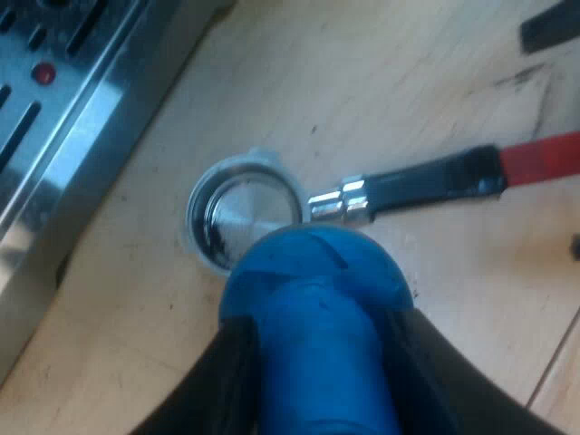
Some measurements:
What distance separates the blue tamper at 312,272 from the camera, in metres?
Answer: about 0.126 m
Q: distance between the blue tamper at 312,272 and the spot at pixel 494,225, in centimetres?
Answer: about 20.7 cm
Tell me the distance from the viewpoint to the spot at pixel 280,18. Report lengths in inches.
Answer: about 12.1 in
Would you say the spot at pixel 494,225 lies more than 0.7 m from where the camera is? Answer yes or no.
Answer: no
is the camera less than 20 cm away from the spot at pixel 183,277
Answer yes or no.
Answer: no
